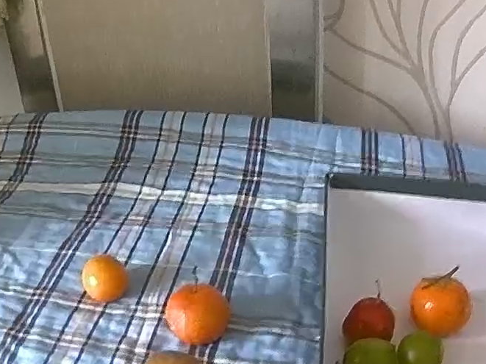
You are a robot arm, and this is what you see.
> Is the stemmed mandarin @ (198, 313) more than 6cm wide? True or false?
false
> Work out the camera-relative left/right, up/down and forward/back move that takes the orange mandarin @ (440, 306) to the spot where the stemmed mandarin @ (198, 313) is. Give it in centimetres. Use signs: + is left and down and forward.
14.2, 0.4, 2.9
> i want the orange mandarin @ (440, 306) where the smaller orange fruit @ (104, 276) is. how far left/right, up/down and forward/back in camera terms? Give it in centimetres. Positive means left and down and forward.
20.3, -1.6, 6.9
